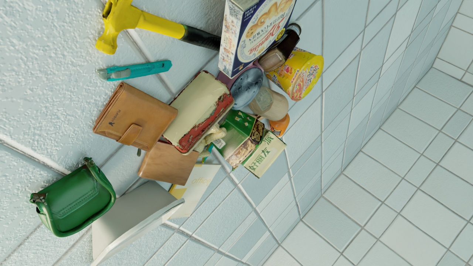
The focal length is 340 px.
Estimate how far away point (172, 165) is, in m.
0.766
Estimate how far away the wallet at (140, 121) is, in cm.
63.9
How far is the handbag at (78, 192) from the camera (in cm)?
62.3
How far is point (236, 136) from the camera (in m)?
0.803
